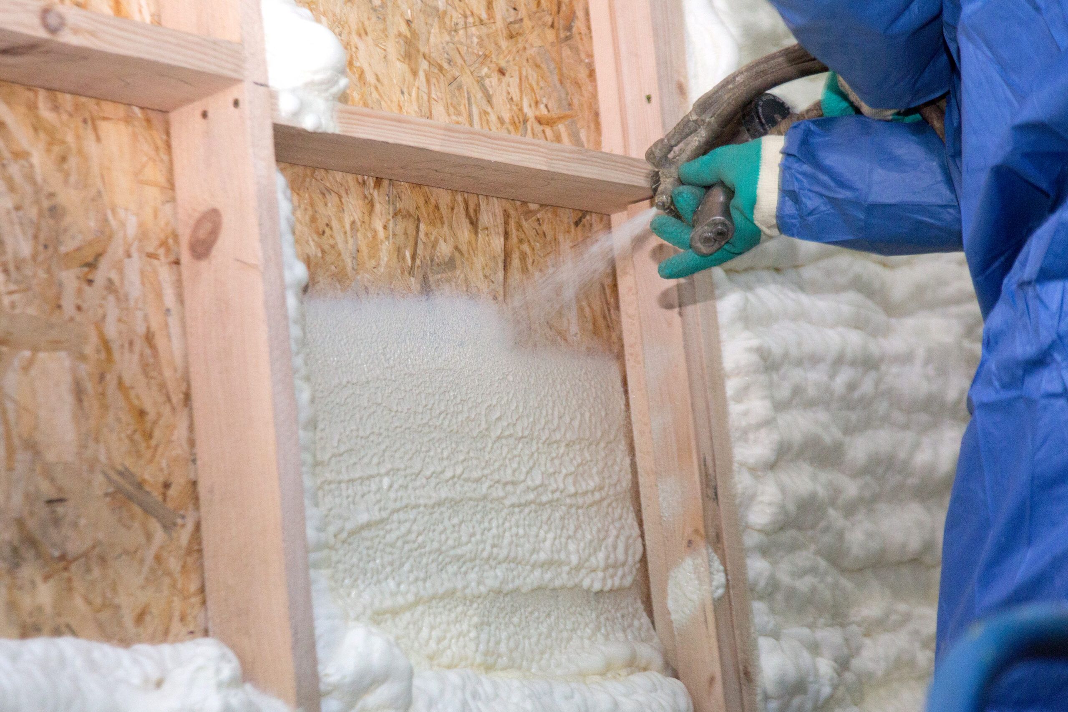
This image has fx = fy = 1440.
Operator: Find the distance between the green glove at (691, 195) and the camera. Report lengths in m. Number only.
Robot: 1.63
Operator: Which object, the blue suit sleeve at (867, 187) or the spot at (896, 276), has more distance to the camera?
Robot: spot at (896, 276)
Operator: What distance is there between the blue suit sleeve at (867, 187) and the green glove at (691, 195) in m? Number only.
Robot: 0.24
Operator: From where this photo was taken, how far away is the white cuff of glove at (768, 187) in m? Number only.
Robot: 1.53
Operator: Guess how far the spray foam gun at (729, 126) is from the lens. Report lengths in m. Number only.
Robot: 1.62
